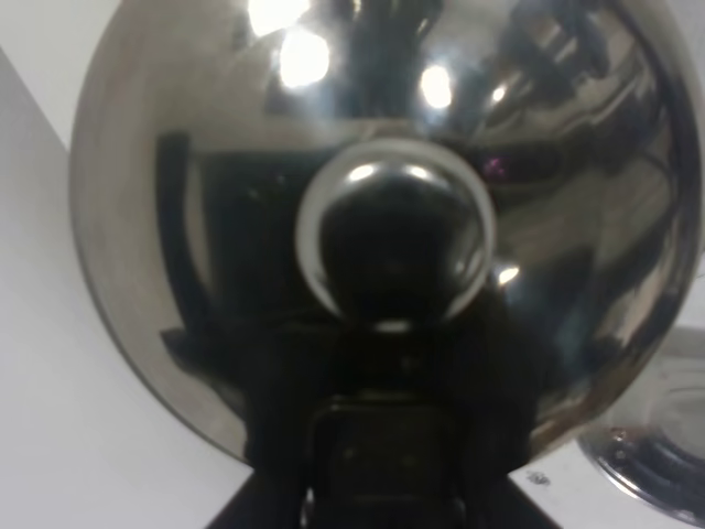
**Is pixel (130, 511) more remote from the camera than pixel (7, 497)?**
Yes

